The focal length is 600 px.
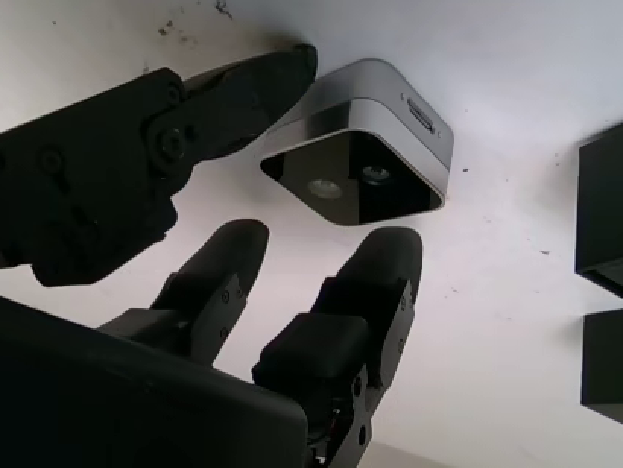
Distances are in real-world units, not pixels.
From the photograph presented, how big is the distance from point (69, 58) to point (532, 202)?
6.15 inches

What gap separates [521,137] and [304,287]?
0.532 feet

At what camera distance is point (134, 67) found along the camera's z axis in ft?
0.60

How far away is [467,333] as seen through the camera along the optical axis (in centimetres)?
32.6

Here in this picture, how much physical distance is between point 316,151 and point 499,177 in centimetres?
6.6

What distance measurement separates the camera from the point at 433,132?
168 mm

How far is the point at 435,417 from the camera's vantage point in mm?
534

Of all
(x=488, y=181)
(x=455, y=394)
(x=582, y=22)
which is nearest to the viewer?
(x=582, y=22)

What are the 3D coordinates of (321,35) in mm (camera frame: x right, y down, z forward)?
(2, -51, 156)

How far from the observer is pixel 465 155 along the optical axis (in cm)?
18.6

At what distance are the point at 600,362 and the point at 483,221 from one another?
90 mm

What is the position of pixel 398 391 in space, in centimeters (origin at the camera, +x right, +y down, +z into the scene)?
(7.0, 12.7, 48.5)

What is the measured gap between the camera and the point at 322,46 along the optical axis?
15.9 cm

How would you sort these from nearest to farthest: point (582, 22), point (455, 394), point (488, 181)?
point (582, 22), point (488, 181), point (455, 394)

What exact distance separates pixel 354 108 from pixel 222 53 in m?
0.04

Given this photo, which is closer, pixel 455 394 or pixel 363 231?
pixel 363 231

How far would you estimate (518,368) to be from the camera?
35.6 cm

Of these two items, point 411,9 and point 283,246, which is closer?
point 411,9

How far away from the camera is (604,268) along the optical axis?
146 mm

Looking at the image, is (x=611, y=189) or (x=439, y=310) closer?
(x=611, y=189)

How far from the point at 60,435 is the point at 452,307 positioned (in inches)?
10.05

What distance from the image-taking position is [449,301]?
0.954 ft

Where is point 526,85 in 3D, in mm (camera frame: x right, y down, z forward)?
(54, -37, 156)
